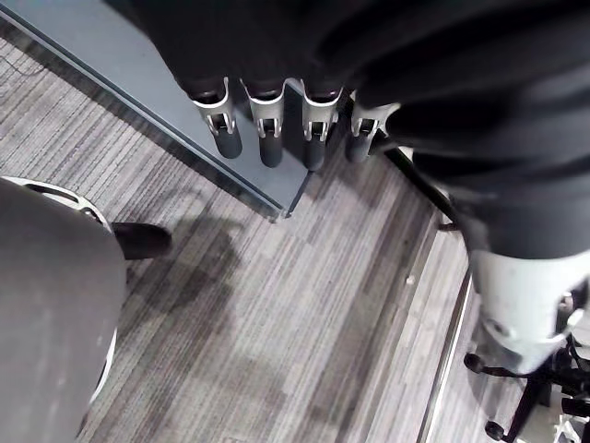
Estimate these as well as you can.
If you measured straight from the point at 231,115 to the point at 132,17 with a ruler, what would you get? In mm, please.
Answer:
462 mm
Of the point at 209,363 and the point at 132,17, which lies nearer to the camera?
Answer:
The point at 132,17
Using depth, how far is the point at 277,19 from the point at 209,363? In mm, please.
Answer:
661 mm
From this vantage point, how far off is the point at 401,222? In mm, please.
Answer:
895 mm
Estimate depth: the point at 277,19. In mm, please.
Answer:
61 mm
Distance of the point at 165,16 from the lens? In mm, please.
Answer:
64 mm
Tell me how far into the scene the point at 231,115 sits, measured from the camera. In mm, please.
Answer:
131 mm
